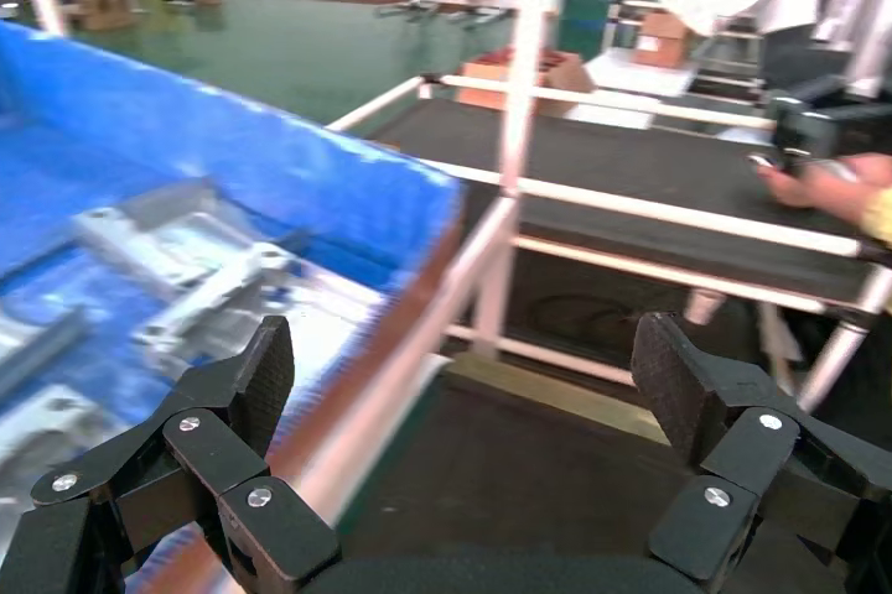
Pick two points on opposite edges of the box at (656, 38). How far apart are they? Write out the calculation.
True size ≈ 26.2 cm
Opposite edges: (638, 34), (687, 45)
Size in pixels = √((687 − 638)² + (45 − 34)²) = 50 px
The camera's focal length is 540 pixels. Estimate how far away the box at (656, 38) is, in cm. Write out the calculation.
Distance = focal length × true size ÷ size in pixels = 540 × 26.2 ÷ 50 = 283.0 cm
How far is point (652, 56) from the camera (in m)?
2.96
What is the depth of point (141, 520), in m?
0.10
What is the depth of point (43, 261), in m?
0.37
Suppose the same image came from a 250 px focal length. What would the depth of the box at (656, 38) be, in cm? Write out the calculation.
Distance = focal length × true size ÷ size in pixels = 250 × 26.2 ÷ 50 = 131.0 cm
